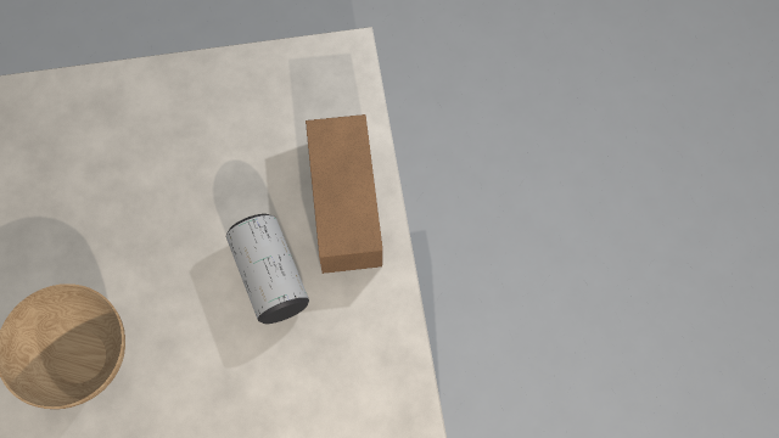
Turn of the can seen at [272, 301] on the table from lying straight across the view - 67°
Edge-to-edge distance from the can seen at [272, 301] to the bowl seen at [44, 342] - 15 cm
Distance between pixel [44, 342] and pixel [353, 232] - 39 cm
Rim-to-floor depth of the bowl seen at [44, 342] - 7 cm
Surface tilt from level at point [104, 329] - 51°
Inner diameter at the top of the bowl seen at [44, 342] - 14 cm
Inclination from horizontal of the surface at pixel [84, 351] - 0°
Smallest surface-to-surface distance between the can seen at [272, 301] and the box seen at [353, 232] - 3 cm
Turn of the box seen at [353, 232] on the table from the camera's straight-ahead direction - 10°
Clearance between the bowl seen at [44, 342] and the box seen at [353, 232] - 24 cm
